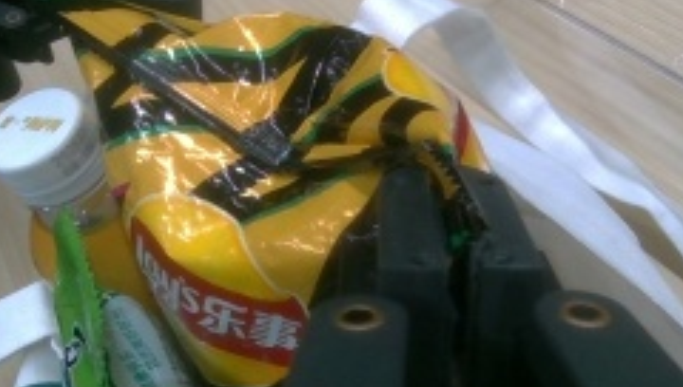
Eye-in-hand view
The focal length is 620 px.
Q1. I'd like the distance from the camera to point 101,72.
[a] 0.16 m
[b] 0.36 m
[c] 0.78 m
A1. a

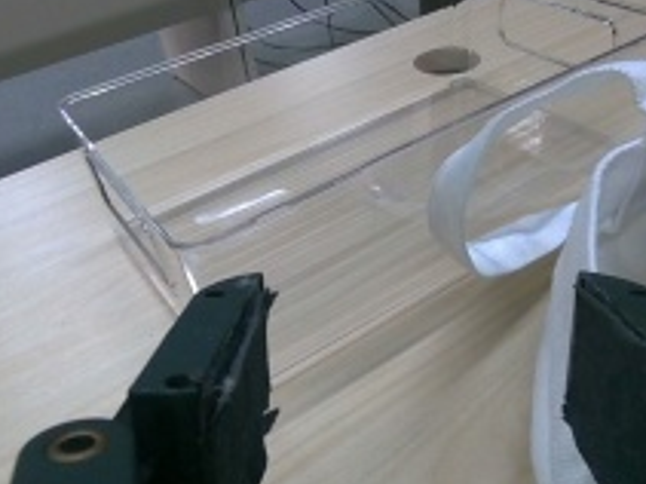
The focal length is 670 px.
Q2. I'd like the distance from the camera to point 90,124.
[a] 0.34 m
[b] 0.23 m
[c] 0.16 m
A2. a

